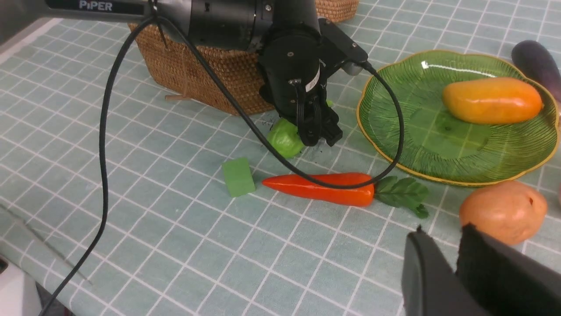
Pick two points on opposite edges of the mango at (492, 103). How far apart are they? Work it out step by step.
Actual size ≈ 6.0 cm
Edge pixels: (492, 77), (492, 124)
Size in the image = 124 - 77 = 47 px
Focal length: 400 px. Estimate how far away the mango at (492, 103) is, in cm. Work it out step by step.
Distance from the camera = focal length · actual size / size in the image = 400 · 6.0 / 47 = 51.1 cm
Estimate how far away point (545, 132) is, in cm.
50.6
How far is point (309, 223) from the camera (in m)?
0.492
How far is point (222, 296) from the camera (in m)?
0.445
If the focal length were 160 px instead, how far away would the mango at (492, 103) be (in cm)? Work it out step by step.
Distance from the camera = focal length · actual size / size in the image = 160 · 6.0 / 47 = 20.4 cm
